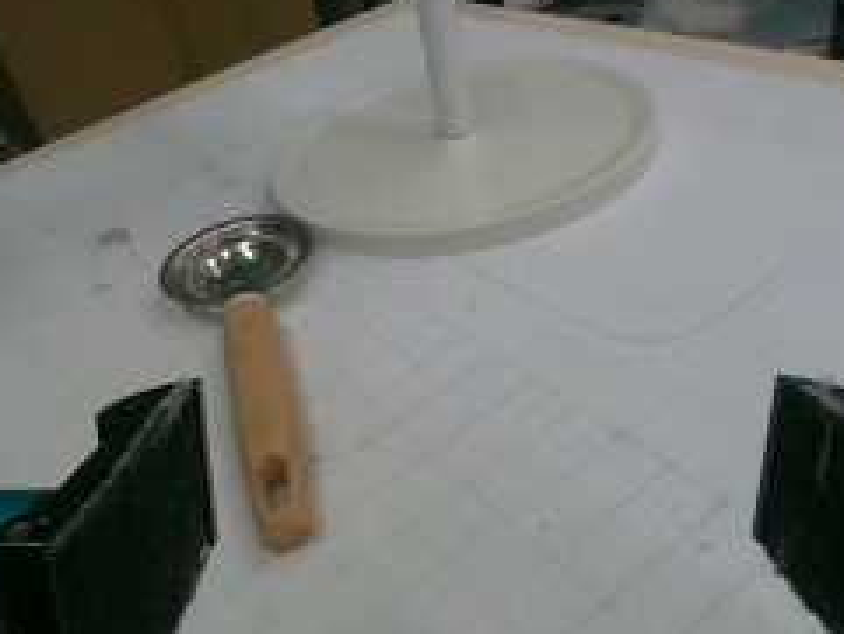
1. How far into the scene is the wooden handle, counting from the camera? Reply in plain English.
The wooden handle sits about 10.6 inches away.
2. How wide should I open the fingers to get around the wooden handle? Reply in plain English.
About 0.8 inches.
